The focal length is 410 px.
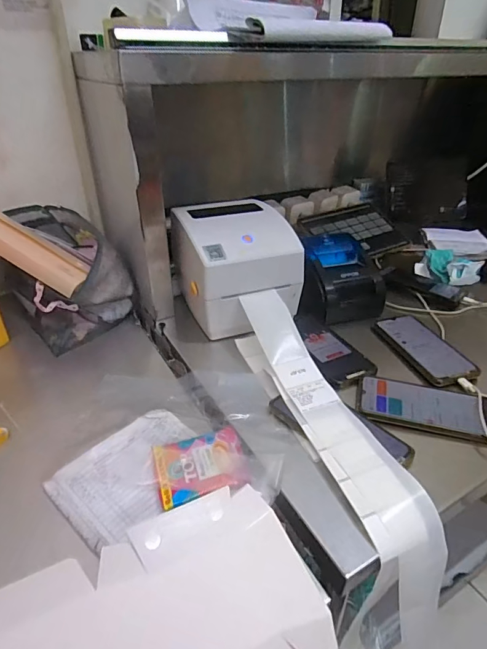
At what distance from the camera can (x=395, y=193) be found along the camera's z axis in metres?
1.148

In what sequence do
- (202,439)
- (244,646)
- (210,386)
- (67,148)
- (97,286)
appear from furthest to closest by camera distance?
(67,148) > (97,286) > (210,386) > (202,439) > (244,646)

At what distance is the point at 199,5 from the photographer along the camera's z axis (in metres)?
0.652

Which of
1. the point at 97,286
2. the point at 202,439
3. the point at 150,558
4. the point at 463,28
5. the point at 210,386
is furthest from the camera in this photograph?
the point at 463,28

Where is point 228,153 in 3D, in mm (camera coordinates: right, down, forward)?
(-53, -606, 1451)

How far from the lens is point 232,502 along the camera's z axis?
16.66 inches

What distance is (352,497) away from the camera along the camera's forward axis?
0.426 meters

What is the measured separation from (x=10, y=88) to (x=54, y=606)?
0.788 metres

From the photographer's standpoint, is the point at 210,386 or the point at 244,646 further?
the point at 210,386

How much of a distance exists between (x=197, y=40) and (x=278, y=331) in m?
0.429

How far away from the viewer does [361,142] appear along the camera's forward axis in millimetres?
1538

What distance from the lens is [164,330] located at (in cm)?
72.2

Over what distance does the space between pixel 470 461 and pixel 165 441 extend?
385 mm

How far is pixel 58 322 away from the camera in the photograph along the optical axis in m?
0.720

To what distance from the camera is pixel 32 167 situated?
2.597ft

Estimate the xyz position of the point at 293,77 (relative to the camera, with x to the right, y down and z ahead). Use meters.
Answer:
(0.171, -0.845, 1.401)

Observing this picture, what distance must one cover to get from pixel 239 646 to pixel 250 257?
461 millimetres

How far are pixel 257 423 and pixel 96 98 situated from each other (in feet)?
2.147

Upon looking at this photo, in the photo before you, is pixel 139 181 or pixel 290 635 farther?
pixel 139 181

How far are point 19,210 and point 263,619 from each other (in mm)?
785

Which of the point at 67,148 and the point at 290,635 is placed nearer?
the point at 290,635

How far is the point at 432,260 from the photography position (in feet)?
2.954

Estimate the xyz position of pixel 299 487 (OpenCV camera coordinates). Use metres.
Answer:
(0.062, 0.180, 0.455)
